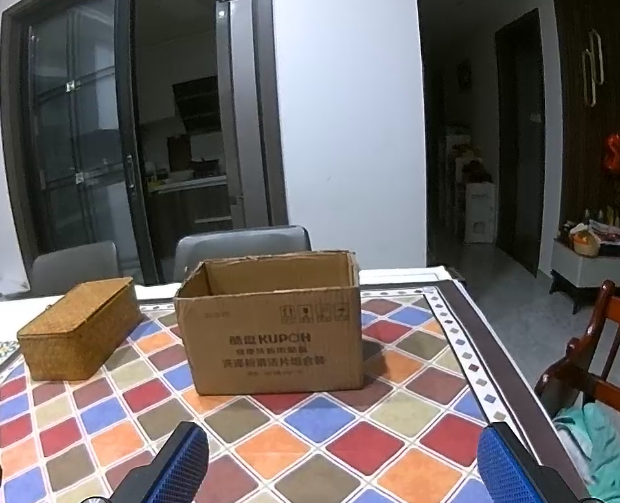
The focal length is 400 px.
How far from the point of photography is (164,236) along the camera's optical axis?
380.8 cm

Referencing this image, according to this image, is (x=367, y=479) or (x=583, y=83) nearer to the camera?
(x=367, y=479)

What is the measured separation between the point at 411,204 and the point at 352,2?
3.003 ft

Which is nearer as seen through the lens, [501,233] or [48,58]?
[48,58]

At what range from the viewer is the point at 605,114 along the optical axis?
2.011m

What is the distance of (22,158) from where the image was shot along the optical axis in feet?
5.859

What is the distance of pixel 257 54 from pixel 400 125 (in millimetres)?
668

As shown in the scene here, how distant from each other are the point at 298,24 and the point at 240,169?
29.01 inches

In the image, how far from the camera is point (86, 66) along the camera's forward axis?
166.5 cm

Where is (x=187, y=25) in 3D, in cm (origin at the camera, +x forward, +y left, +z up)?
(327.0, 118.9, 219.8)

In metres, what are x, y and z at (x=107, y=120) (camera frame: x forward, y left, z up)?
(1.749, 1.009, 0.688)

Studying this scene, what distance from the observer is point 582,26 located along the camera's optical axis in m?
1.862

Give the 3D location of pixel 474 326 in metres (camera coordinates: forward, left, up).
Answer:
(0.630, -0.279, -0.123)

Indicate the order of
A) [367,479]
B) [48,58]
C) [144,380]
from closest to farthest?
[367,479], [144,380], [48,58]

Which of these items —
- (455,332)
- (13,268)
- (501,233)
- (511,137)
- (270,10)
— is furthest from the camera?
(501,233)

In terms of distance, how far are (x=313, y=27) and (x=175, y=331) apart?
132.9 centimetres

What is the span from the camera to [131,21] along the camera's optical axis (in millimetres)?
1612

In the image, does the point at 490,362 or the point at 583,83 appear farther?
the point at 583,83

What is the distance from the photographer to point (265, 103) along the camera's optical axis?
1.579 meters

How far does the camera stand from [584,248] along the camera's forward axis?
6.441 feet

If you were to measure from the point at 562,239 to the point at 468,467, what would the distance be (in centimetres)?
241.9

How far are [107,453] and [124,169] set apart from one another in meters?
1.660

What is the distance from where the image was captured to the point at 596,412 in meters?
0.509
